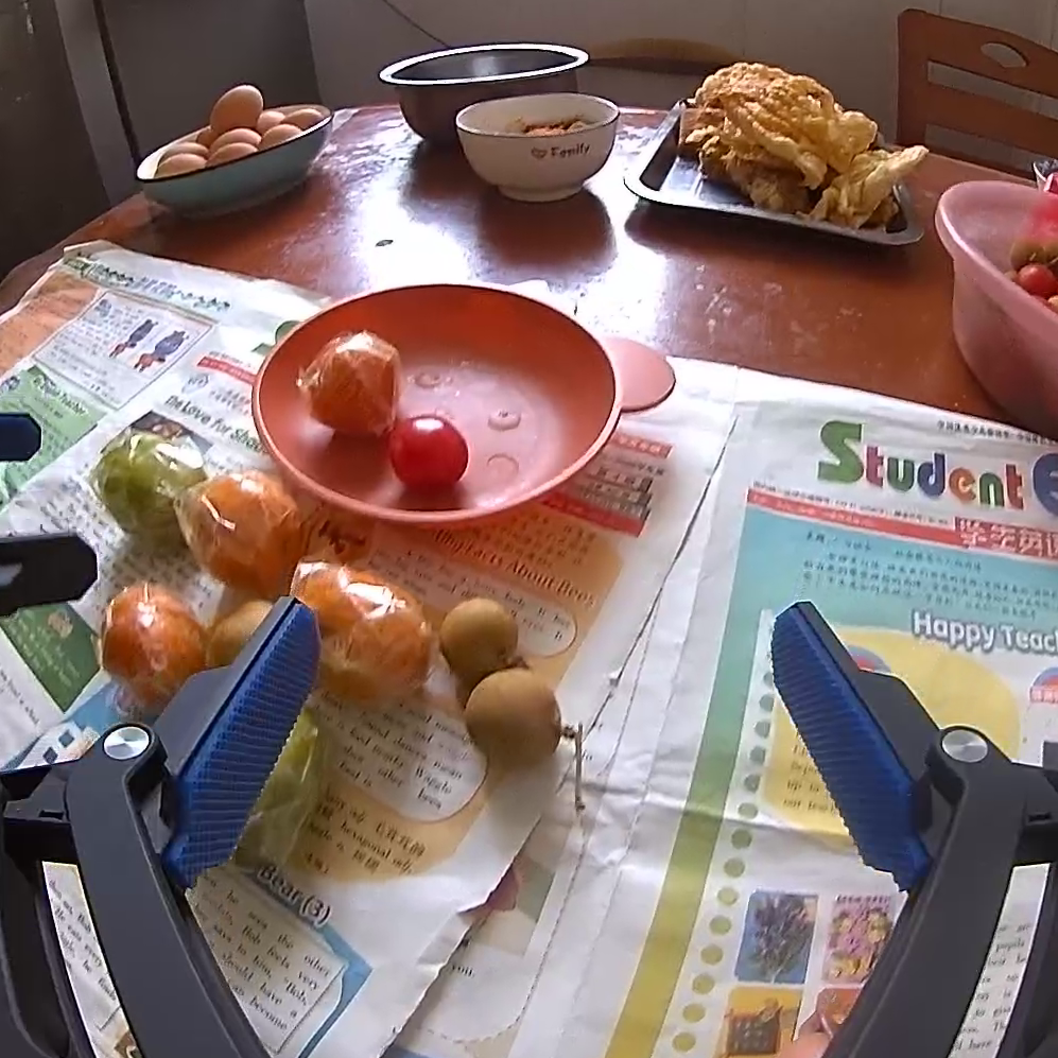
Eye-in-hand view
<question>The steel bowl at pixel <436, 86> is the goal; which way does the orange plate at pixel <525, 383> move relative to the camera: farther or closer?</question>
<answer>Farther</answer>
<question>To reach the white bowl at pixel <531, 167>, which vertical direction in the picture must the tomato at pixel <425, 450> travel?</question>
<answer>Up</answer>
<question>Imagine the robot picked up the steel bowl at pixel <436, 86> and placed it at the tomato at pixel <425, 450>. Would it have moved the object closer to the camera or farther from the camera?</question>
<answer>Closer</answer>
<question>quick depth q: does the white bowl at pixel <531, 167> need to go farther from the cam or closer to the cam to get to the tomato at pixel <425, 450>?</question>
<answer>Closer</answer>
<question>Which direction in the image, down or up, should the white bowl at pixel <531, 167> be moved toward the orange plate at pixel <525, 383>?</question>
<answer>Down</answer>
